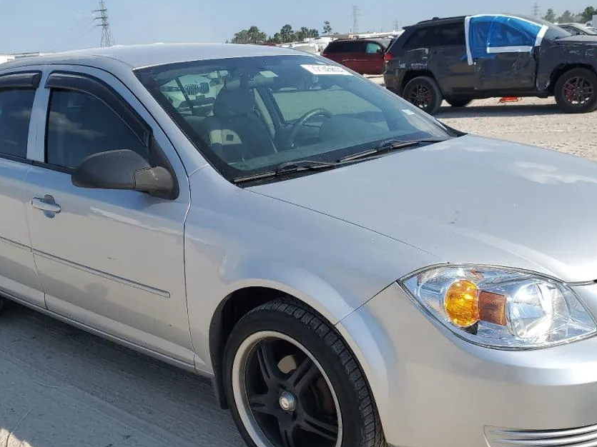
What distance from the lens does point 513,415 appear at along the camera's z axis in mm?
2419

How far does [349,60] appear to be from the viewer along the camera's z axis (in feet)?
89.7

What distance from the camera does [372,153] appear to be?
3628 mm

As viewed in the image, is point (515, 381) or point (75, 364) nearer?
point (515, 381)

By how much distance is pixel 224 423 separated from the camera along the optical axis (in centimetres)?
363

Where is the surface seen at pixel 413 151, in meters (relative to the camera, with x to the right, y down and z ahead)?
(0.55, -0.35, 3.71)

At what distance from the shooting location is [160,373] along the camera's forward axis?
4196 millimetres

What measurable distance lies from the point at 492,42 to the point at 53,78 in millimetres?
11944

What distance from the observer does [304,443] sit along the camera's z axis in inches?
121

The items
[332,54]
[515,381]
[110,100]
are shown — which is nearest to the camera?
[515,381]

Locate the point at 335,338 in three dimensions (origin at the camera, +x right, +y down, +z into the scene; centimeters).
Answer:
(13, 41, 270)

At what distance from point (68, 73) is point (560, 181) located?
2.50 meters

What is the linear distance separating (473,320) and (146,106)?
184 cm

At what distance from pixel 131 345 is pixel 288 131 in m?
1.28

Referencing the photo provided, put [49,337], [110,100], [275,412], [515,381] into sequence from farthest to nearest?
1. [49,337]
2. [110,100]
3. [275,412]
4. [515,381]

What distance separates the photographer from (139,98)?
141 inches

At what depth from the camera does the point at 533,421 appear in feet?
7.93

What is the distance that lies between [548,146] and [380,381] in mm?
8712

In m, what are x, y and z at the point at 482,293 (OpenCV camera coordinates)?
(0.60, 0.23, 2.50)

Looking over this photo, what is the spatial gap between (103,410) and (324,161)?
166cm

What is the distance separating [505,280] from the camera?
2517 millimetres

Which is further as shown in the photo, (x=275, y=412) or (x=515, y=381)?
(x=275, y=412)

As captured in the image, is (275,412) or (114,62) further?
(114,62)
